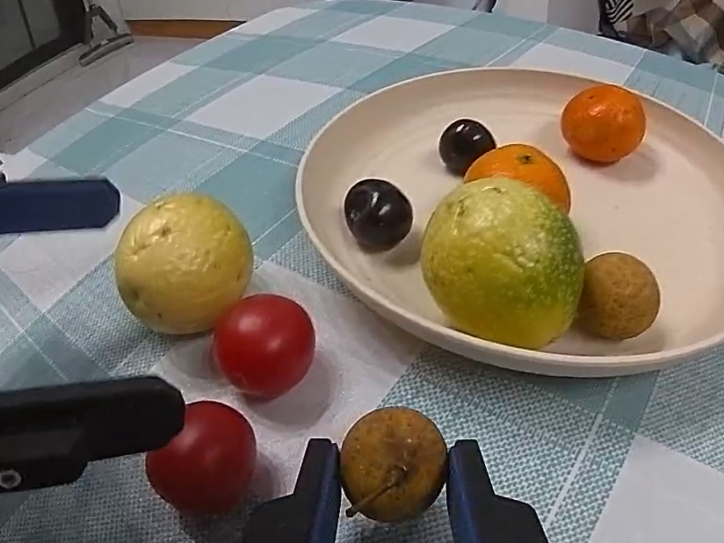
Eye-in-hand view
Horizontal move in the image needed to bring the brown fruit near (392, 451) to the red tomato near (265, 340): left.
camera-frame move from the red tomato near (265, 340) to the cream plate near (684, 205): 6.6 inches to the right, 2.3 inches up and 2.4 inches forward
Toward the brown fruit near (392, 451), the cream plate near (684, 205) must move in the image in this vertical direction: down.
